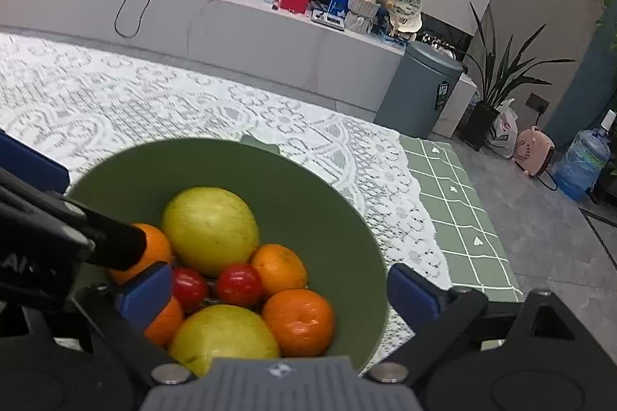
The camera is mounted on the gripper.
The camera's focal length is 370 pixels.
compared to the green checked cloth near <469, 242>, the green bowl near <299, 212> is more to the left in this shot.
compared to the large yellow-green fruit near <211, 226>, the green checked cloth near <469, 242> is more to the right in this shot.
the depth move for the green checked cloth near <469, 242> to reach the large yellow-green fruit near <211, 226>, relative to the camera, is closer
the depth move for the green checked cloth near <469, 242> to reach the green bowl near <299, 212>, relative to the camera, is closer
